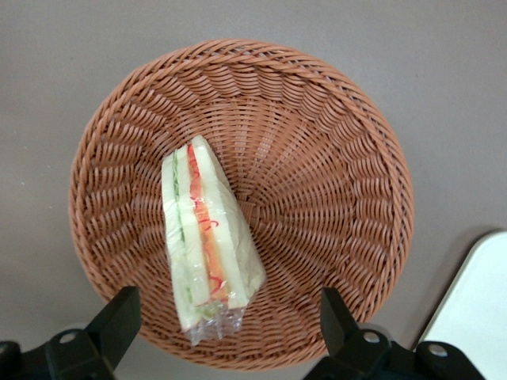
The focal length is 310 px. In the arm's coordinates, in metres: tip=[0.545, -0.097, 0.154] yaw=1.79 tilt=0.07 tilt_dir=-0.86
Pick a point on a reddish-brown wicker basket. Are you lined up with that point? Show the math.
Reddish-brown wicker basket: pixel (310, 156)
Going straight down, the gripper lands at: (242, 253)
Gap right in the image ≈ 0.056 m
Gap up in the image ≈ 0.061 m
Image right, in the arm's axes = (cos(yaw), sin(yaw)) = (cos(1.79), sin(1.79)) = (-0.217, 0.976)
Image up, in the arm's axes = (-sin(yaw), cos(yaw)) = (-0.976, -0.217)
Move = gap right · image right + gap up · image up = 0.056 · (-0.217, 0.976) + 0.061 · (-0.976, -0.217) = (-0.072, 0.041) m
Goal = tip + move = (0.545, -0.097) + (-0.072, 0.041) = (0.473, -0.056) m
Length of the move = √((-0.072)² + 0.041²) = 0.083 m
Lined up (within 0.02 m)? 0.083 ≥ 0.02, so no
